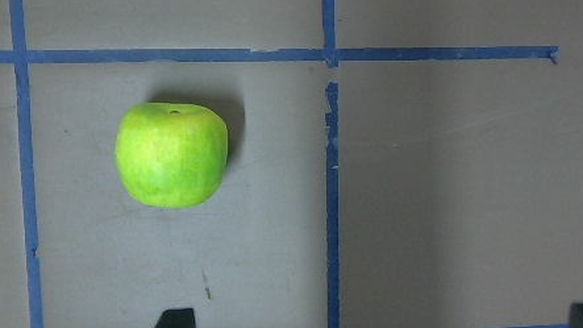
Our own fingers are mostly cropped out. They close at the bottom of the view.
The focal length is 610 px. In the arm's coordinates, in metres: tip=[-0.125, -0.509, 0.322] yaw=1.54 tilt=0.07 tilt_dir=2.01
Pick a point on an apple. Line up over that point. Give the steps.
Apple: pixel (171, 146)
Going straight down, the gripper lands at: (323, 138)
Gap right in the image ≈ -0.105 m
Gap up in the image ≈ 0.008 m
Image right, in the arm's axes = (cos(yaw), sin(yaw)) = (cos(1.54), sin(1.54)) = (0.031, 1.000)
Image up, in the arm's axes = (-sin(yaw), cos(yaw)) = (-1.000, 0.031)
Move = gap right × image right + gap up × image up = -0.105 × (0.031, 1.000) + 0.008 × (-1.000, 0.031) = (-0.011, -0.105) m
Target = tip + move = (-0.125, -0.509) + (-0.011, -0.105) = (-0.136, -0.614) m
Length of the move = √((-0.011)² + (-0.105)²) = 0.106 m
Lined up to begin with (within 0.02 m)? 0.106 ≥ 0.02, so no
